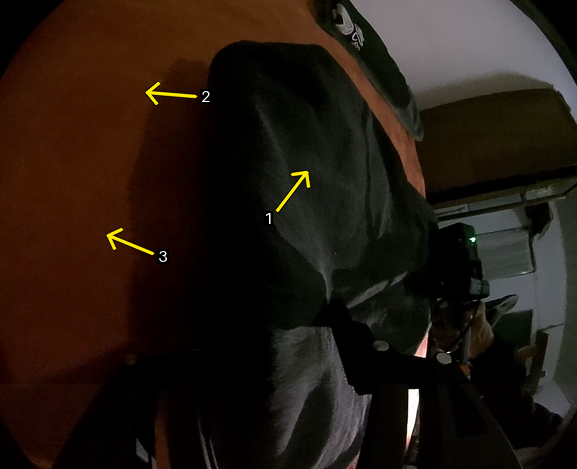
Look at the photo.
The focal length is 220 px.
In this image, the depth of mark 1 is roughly 13.4 cm.
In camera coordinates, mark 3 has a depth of 8.8 cm.
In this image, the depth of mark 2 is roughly 10.2 cm.
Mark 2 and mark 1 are 12.5 cm apart.
